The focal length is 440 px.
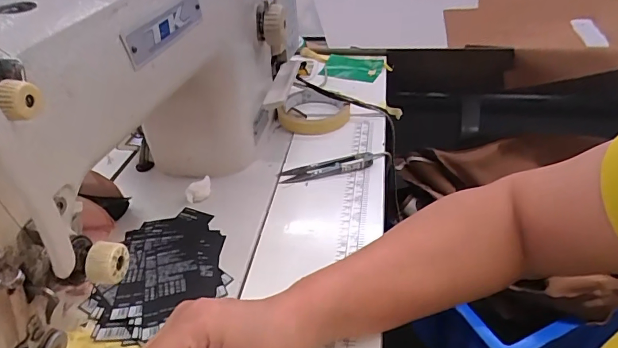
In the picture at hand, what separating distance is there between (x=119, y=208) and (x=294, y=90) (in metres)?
0.269

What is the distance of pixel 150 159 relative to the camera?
1.603 feet

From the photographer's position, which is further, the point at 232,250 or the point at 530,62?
the point at 530,62

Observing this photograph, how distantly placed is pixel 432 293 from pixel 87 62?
10.05 inches

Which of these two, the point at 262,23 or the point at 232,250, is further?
the point at 262,23

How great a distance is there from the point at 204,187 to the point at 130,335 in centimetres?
15.8

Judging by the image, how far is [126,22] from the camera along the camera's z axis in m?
0.251

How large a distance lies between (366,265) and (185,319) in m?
0.127

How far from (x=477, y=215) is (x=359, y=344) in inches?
4.88

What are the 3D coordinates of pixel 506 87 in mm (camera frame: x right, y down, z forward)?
(312, -138, 690)

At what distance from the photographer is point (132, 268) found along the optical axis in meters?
0.365

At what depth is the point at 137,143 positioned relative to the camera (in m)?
0.517

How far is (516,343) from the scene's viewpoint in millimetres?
567

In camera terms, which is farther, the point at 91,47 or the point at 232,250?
the point at 232,250

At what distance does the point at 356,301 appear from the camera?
0.281 meters

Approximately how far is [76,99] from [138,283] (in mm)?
184

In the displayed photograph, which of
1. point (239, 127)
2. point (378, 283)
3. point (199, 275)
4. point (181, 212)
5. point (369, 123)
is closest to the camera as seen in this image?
point (378, 283)

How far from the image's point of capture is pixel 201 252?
0.376m

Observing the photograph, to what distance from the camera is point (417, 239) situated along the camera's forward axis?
30.6 centimetres

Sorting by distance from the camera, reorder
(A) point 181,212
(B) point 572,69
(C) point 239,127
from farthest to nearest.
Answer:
(B) point 572,69 > (C) point 239,127 > (A) point 181,212

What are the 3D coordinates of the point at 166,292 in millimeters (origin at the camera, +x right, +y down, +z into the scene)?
(-113, 93, 343)

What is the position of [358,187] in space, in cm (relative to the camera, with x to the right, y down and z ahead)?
(5.1, 1.4, 45.0)

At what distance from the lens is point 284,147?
510 millimetres
